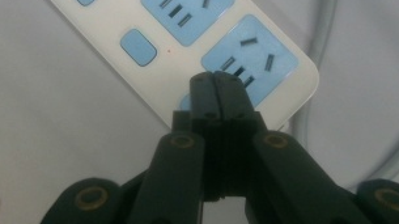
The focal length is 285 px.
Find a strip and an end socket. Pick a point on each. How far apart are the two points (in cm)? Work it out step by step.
Strip: pixel (107, 3), depth ≈ 14.0 cm
End socket: pixel (247, 59), depth ≈ 13.4 cm
Gap in the image plane ≈ 7.3 cm
Depth gap = 14.0 - 13.4 = 0.6 cm
Total distance = √(gap in the image plane² + depth gap²) = √(7.3² + 0.6²) = 7.3 cm
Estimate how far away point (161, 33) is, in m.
0.137
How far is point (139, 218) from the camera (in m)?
0.049
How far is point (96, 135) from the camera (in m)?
0.166
